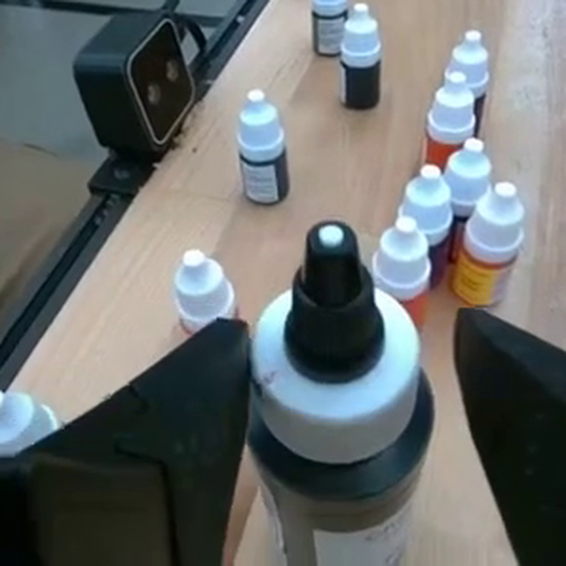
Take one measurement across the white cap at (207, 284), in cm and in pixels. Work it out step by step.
Real size: about 1.6 cm
Edge pixels: (175, 296), (227, 278)
Apparent size = sqrt((227 - 175)^2 + (296 - 278)^2) = 55 px
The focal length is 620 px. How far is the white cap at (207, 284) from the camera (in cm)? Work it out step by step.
Depth = focal length * real size / apparent size = 620 * 1.6 / 55 = 18.0 cm
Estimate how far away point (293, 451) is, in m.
0.098
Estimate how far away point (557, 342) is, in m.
0.201
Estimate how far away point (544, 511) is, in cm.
7.7
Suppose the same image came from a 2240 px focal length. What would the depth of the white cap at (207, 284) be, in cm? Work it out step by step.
Depth = focal length * real size / apparent size = 2240 * 1.6 / 55 = 65.2 cm
